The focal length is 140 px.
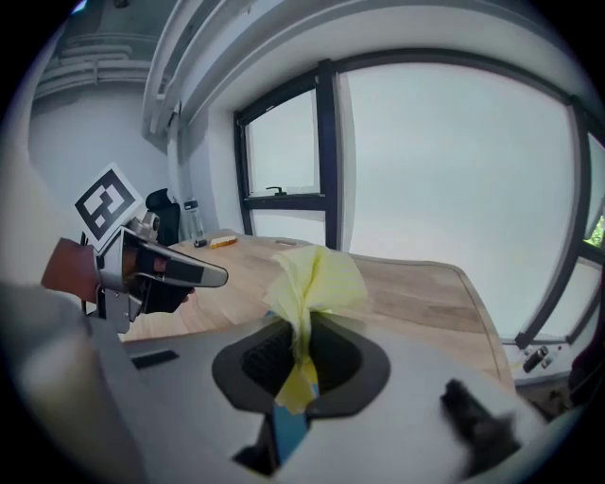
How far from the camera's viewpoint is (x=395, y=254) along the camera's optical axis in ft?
2.52

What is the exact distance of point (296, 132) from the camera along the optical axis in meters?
0.85

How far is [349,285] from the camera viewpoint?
0.348 ft

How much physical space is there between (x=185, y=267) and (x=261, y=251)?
44.3cm

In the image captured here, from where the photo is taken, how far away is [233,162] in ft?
3.69

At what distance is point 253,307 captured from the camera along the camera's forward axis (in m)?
0.28

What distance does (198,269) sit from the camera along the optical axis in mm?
133

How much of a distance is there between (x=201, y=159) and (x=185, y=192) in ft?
2.17

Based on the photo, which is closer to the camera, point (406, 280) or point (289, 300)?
point (289, 300)

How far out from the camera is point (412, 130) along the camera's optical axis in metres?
0.51

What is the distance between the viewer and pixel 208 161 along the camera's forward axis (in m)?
0.97

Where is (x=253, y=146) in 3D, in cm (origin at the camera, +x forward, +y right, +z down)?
(109.3, -46.0, -85.2)

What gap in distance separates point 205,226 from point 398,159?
67.53 inches

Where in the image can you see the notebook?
(288, 430)

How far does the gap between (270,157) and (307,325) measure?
4.068ft

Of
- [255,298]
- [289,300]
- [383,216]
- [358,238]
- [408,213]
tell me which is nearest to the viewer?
[289,300]

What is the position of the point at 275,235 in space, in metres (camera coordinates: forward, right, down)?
(1.251, -0.266, -0.052)

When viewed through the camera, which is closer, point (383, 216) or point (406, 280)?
point (406, 280)
